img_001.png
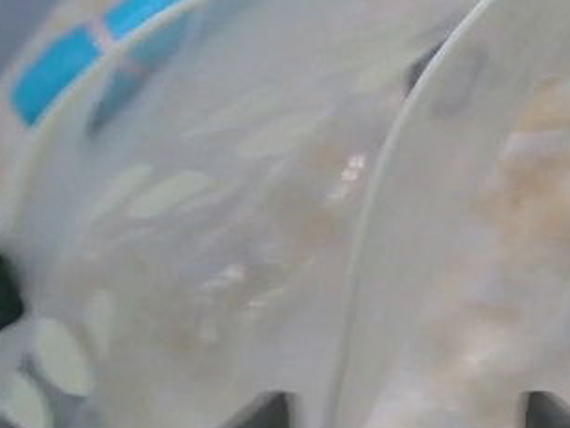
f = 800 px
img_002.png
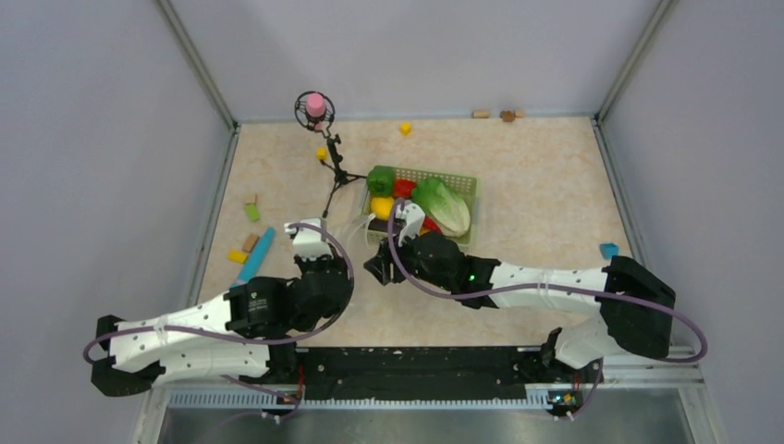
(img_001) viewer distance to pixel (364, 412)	12.4 in
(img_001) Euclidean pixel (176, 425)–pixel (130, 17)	8.3 in
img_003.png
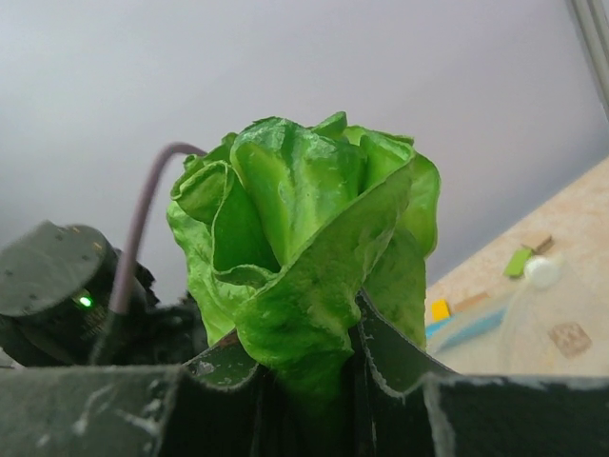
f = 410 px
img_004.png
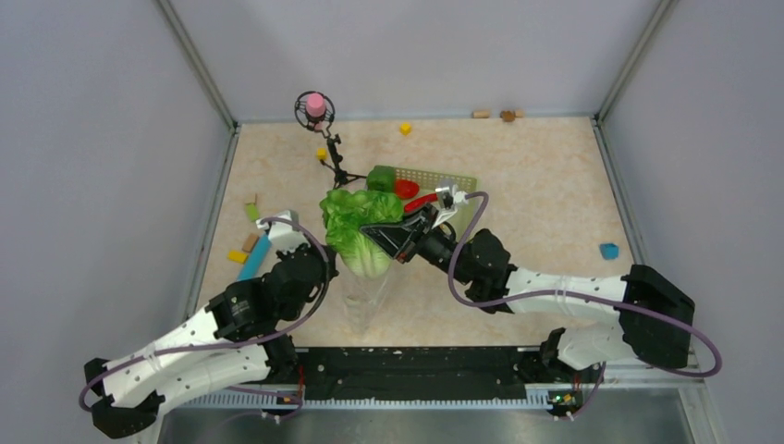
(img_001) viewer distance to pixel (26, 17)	24.4 in
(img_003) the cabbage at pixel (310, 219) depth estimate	3.6 in
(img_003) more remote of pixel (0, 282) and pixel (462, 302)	pixel (462, 302)
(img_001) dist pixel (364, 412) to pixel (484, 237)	3.4 in
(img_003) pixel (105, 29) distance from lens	22.1 in
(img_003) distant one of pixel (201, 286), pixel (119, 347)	pixel (119, 347)
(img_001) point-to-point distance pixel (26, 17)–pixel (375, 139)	13.7 in
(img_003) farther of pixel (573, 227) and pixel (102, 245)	pixel (573, 227)
